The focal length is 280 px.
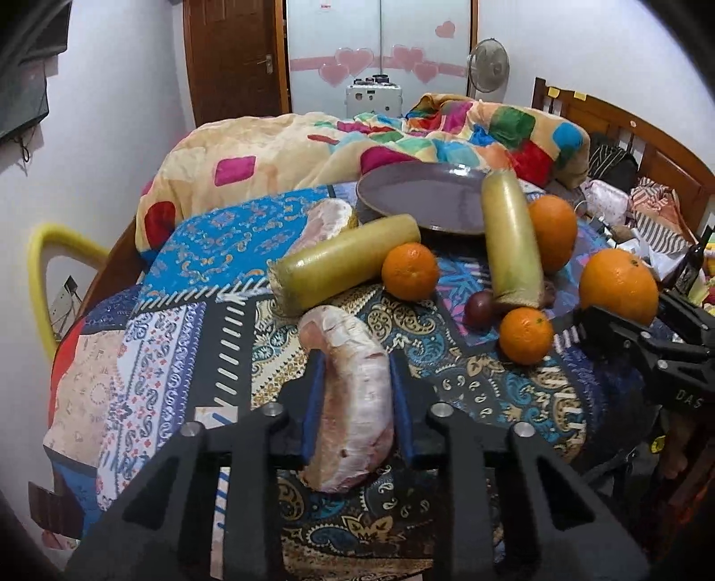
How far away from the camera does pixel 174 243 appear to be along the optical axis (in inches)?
9.97

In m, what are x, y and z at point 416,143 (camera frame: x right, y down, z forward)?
(0.137, -0.343, 0.578)

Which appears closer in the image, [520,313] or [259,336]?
[520,313]

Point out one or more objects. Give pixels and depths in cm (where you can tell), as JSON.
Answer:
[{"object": "dark bottle", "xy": [691, 264]}, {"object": "bright quilt", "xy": [313, 148], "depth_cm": 53.1}, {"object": "purple plate", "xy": [420, 197], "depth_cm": 28.2}, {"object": "peeled pomelo wedge", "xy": [351, 393], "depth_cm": 9.8}, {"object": "small dark plum", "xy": [478, 309], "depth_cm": 15.0}]

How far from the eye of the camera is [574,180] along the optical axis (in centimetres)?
59.9

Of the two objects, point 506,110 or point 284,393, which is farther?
point 506,110

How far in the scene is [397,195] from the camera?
28.0 cm

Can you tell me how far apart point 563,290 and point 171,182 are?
2.366ft

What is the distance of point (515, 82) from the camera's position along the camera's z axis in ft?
4.094

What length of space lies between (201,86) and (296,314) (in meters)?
2.761

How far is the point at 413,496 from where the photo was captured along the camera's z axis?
0.089 metres

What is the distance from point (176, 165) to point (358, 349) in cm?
67.7

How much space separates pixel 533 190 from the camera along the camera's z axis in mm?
323

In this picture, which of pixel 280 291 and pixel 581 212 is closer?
pixel 280 291

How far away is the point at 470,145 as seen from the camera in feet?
1.975

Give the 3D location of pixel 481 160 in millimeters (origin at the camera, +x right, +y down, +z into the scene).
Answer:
(293, -304, 558)

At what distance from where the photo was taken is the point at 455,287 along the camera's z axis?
18.4 centimetres

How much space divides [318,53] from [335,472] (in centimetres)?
217.6
